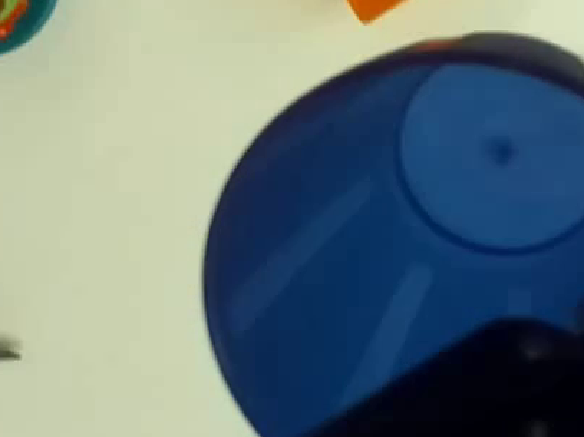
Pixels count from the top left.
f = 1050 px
the point at (13, 158) depth ... 58.2 cm
the blue cup seen at (429, 280) depth estimate ... 18.2 cm
farthest of the point at (53, 274) and the point at (307, 239) ... the point at (53, 274)
the point at (109, 347) range from camera ... 62.7 cm
the point at (274, 424)-to-point at (264, 20) depth gap ... 36.6 cm
